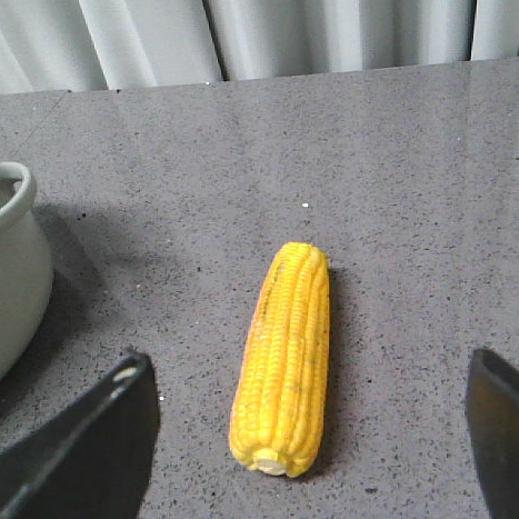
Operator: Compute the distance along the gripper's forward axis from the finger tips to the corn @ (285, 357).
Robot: 16.2 centimeters
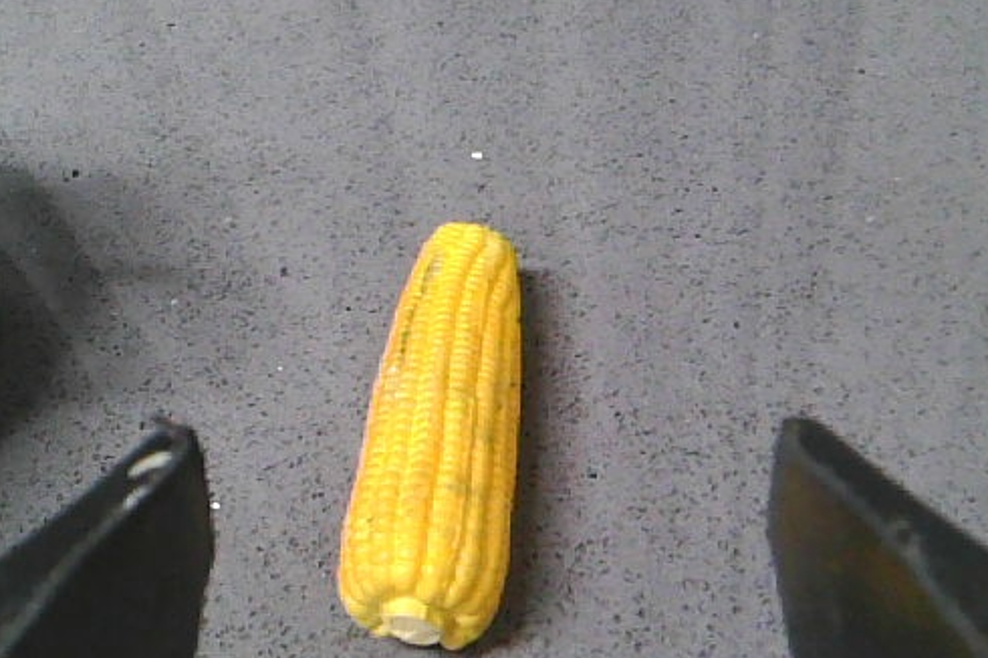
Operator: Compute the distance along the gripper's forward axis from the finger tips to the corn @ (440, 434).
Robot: 16.1 centimeters
